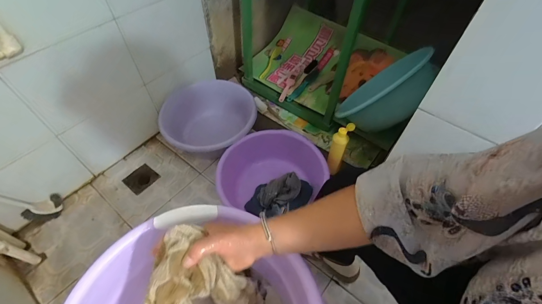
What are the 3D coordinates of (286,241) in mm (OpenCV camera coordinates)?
(22, 126, 379)

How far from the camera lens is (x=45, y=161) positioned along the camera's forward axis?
985 mm

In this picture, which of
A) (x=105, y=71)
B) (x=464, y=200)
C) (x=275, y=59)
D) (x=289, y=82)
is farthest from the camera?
(x=275, y=59)

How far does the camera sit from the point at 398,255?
0.37 m

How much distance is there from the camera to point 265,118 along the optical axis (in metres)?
1.20

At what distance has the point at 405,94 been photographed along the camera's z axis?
0.88 metres

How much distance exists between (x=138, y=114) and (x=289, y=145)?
59.8cm

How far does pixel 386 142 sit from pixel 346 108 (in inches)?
8.16

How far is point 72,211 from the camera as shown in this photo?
37.52 inches

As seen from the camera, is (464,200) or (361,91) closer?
(464,200)

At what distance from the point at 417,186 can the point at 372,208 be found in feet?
0.20

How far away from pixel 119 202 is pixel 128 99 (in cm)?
37.9

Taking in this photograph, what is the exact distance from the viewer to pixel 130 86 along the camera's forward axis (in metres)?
0.98

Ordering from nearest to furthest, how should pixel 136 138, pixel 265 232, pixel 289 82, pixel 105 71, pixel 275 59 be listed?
pixel 265 232 < pixel 105 71 < pixel 136 138 < pixel 289 82 < pixel 275 59

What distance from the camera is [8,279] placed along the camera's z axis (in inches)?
30.37

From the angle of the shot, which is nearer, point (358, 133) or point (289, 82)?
point (358, 133)

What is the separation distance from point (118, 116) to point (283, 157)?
0.64 metres

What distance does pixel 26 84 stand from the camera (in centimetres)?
82.2

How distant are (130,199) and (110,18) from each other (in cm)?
60.1

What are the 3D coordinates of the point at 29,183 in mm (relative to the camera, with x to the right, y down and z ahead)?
(-854, 113, 962)

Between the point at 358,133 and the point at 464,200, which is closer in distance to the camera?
the point at 464,200

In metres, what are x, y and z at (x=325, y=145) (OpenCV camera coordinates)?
(0.223, -0.028, 1.114)

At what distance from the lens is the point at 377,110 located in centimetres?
93.9
